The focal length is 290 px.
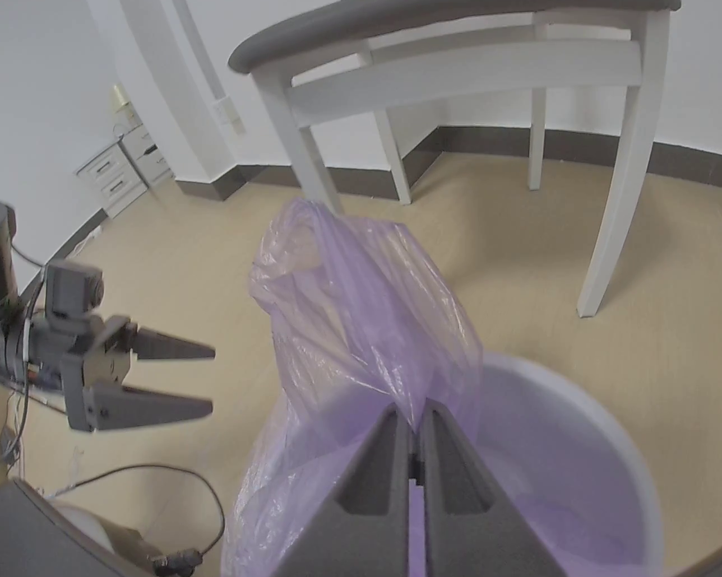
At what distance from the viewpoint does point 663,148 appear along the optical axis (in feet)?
1.37

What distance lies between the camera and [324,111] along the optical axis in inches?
8.98

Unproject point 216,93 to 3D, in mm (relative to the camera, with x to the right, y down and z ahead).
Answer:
(-532, -651, 839)

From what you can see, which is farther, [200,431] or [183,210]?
[183,210]

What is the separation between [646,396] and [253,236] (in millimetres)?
969

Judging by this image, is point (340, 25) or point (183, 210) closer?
point (340, 25)

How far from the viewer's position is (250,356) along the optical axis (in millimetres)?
563

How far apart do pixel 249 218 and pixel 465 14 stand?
935mm

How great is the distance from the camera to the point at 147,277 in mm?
943

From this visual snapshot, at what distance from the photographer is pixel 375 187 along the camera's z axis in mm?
744

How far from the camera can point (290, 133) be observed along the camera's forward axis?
0.829 feet

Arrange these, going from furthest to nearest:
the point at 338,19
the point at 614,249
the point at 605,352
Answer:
the point at 605,352 > the point at 614,249 > the point at 338,19

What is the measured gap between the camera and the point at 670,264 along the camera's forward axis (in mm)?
345

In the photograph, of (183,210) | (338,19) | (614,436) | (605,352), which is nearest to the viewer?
(614,436)

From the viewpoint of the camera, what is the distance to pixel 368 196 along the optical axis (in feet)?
2.58

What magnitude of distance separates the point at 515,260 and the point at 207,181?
1.19 meters

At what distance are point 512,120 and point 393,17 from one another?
0.69m

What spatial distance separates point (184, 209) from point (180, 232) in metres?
0.24

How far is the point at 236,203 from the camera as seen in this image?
3.557 feet

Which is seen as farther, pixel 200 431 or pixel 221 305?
pixel 221 305

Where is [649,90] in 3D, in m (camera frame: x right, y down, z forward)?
(0.234, -0.160, 0.130)

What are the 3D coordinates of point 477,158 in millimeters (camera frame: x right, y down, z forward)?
(337, -381, 754)

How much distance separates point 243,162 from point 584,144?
120.2 centimetres
